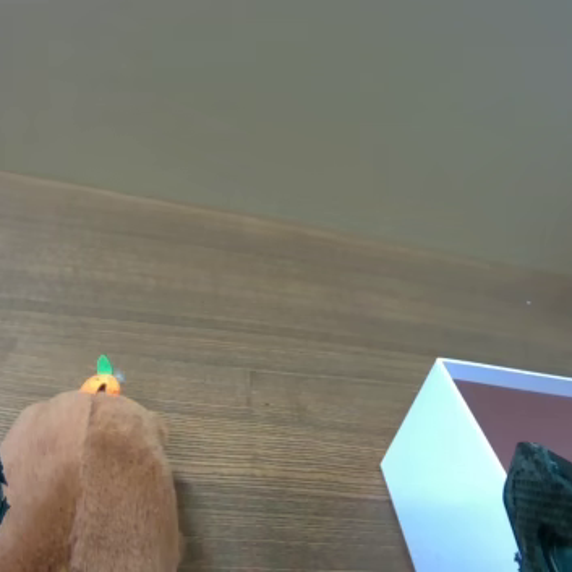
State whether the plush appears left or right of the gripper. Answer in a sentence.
I'm going with left.
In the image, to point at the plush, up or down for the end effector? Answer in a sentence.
The gripper should go down.
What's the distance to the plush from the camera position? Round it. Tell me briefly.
19 cm, roughly.
